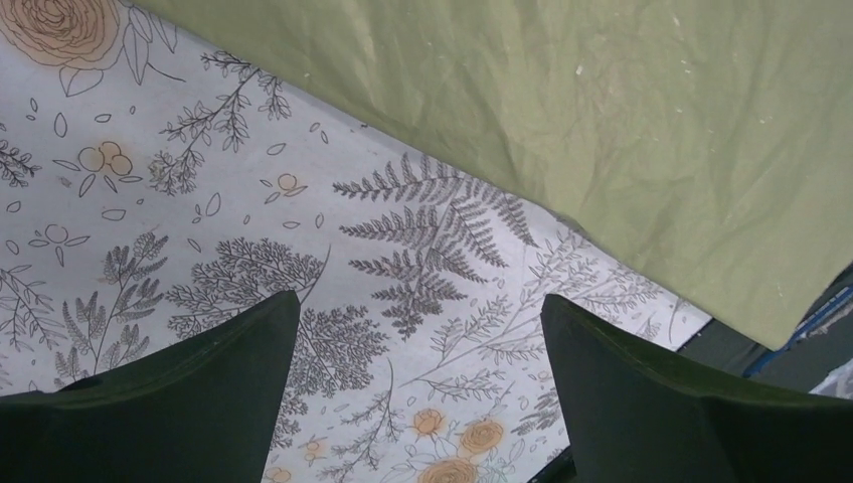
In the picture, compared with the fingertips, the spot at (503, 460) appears lower.
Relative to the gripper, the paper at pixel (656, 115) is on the right.
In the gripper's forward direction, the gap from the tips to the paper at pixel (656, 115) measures 3.5 in.
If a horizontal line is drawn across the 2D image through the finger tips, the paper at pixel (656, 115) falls above it.
